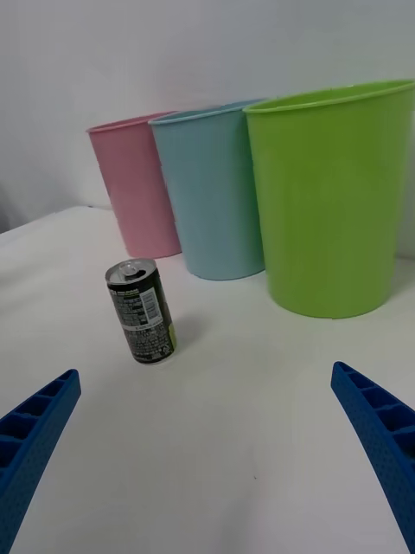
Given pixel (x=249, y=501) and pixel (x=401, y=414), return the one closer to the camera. pixel (x=401, y=414)
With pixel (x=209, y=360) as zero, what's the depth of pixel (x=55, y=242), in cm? 41.7 centimeters
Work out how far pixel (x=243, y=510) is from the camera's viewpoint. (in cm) 22.6 centimeters
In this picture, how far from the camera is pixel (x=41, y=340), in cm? 44.2 centimeters
